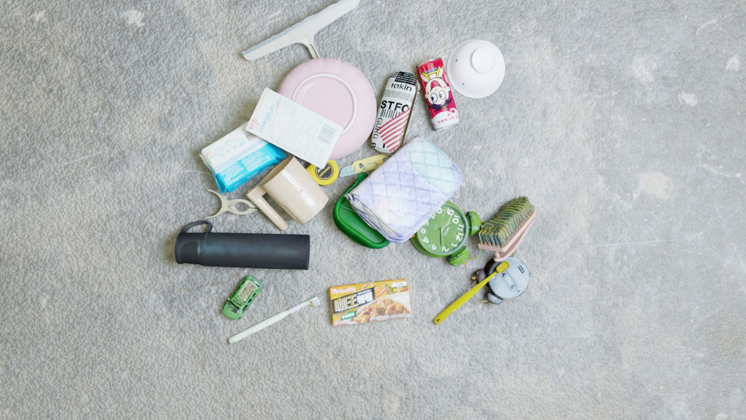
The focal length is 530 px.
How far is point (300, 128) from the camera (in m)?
0.95
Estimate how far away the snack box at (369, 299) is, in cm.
104.5
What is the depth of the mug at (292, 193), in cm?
100.1
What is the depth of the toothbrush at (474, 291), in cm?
102.9
